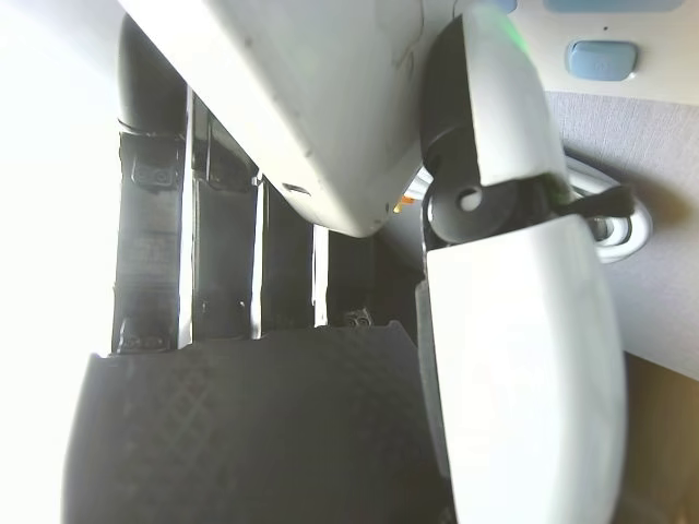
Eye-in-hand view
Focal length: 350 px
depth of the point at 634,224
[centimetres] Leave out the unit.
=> 18.8
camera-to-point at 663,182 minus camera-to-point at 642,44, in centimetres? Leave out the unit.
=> 8.9
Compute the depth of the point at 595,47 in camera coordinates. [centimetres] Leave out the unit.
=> 9.8
